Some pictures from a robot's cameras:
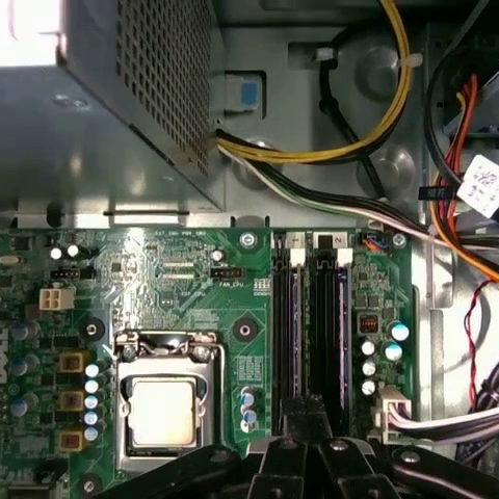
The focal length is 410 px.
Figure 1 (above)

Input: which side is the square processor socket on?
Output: left
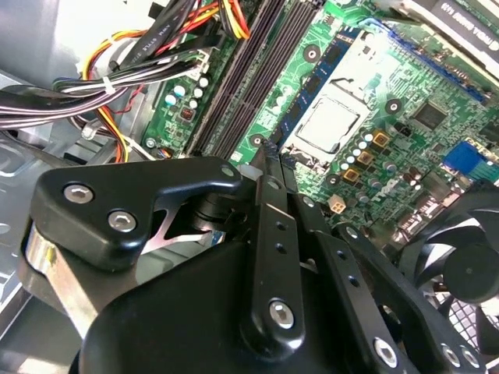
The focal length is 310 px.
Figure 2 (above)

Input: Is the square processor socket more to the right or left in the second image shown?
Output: right
